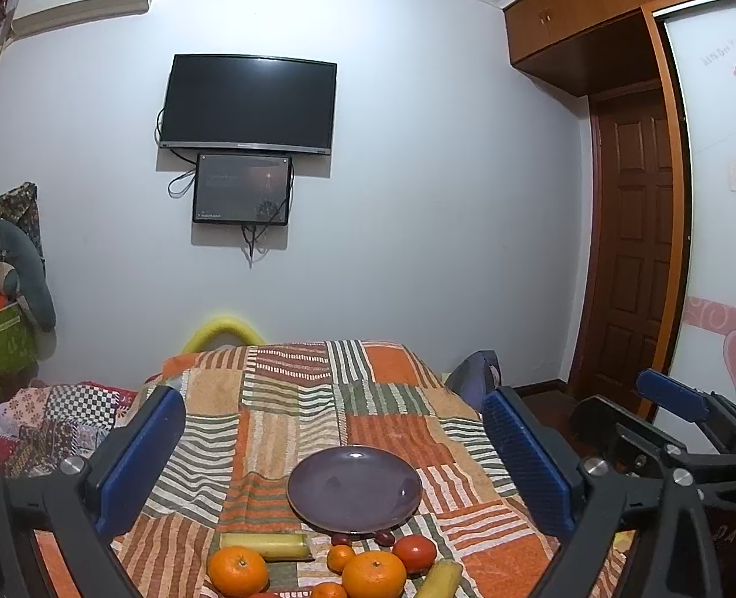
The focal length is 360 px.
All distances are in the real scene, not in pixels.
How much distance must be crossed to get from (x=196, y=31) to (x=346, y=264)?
4.276 ft

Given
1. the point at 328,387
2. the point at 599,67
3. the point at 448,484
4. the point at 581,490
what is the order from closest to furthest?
the point at 581,490, the point at 448,484, the point at 328,387, the point at 599,67

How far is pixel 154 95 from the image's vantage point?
1.153 m

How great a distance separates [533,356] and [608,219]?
3.215 feet

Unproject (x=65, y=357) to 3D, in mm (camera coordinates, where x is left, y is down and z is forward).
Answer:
(1388, 293, 1221)

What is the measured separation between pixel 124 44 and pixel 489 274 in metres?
2.161

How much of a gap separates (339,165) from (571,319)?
1.781 metres

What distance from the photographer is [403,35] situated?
144.2cm

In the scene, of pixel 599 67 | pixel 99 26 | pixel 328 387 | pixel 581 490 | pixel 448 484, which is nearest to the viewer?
pixel 581 490

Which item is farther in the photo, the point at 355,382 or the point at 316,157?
the point at 316,157

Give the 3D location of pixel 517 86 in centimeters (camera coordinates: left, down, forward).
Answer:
(-90.0, -120.9, 169.8)

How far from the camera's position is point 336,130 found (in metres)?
1.448

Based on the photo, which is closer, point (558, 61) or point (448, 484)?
point (448, 484)

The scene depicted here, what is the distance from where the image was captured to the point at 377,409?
712mm

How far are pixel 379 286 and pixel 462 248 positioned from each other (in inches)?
18.75

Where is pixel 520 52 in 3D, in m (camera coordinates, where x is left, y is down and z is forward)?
(-0.899, -1.363, 1.544)

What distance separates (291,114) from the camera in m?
1.310

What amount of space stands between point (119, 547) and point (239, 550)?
0.162 m

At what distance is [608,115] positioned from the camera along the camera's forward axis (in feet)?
5.479

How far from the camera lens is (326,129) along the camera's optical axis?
137.1cm

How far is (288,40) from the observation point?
1287 millimetres

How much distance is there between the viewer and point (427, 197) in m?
1.645

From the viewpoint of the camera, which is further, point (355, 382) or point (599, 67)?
point (599, 67)
